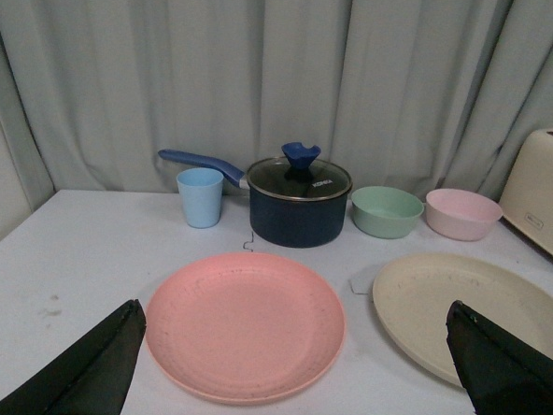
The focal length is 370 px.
the pink plate at (245, 324) lateral position vs fingertips: Left 1.9 centimeters
hand-cam up/down offset from the tool axis to the pink plate at (245, 324): Down 25.8 centimeters
